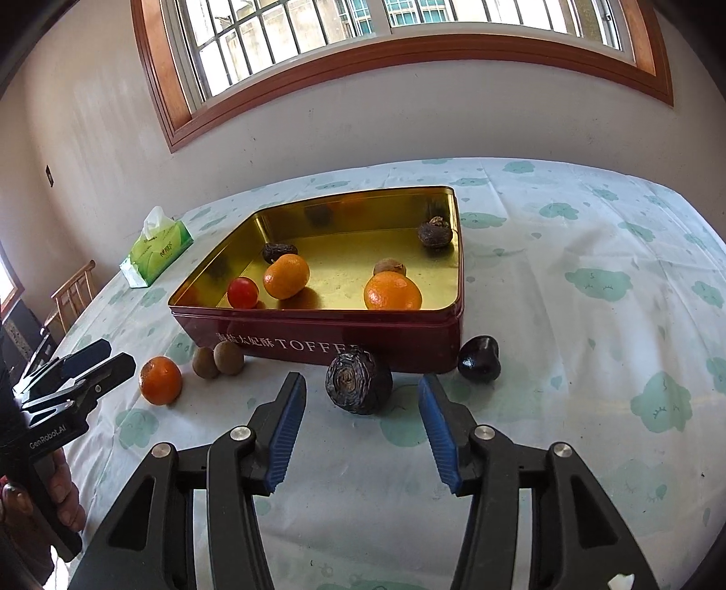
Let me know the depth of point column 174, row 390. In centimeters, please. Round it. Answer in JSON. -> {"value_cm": 18}
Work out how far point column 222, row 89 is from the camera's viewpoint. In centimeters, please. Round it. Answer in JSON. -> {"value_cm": 71}
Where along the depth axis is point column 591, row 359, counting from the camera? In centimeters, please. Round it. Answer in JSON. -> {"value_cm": 13}
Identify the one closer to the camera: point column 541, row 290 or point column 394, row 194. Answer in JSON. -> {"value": "point column 541, row 290"}
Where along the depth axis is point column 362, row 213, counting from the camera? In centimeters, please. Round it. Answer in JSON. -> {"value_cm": 29}
